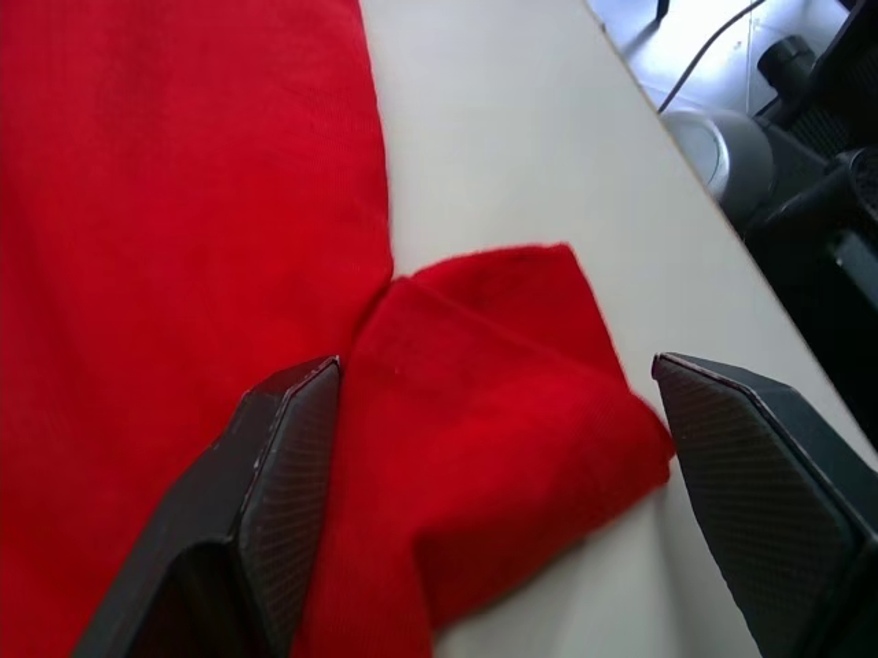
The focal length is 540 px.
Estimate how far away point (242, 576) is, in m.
0.058
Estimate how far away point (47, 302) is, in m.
0.103
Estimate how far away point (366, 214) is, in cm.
12.7
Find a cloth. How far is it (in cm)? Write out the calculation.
Position in the image: (495, 439)
Endpoints: (354, 348), (524, 579)
Size in pixels = sqrt((524 - 354)**2 + (579 - 348)**2) = 287 px
Actual size ~ 5.1 cm
Distance = focal length * actual size / size in pixels = 540 * 5.1 / 287 = 9.6 cm
